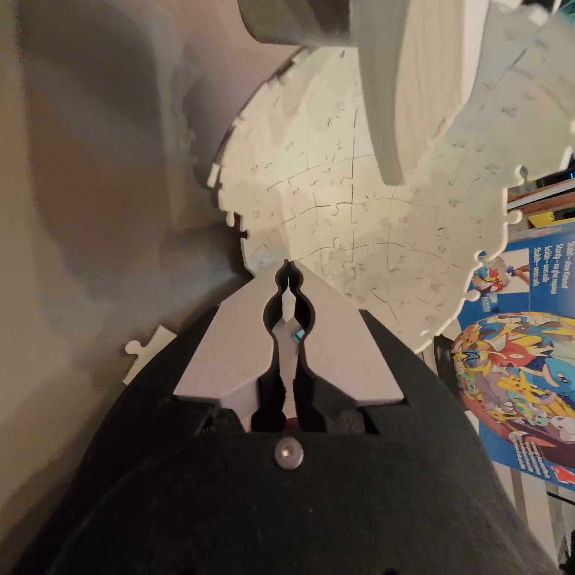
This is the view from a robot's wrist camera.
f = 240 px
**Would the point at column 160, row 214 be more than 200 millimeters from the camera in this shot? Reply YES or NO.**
NO

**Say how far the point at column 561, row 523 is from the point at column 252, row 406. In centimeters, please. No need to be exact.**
They're about 380 centimeters apart.

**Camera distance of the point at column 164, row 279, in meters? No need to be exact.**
The point at column 164, row 279 sits about 0.11 meters away.

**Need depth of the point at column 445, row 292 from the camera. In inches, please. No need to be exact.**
I'd say 5 inches.

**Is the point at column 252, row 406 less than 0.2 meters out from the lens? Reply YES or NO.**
YES

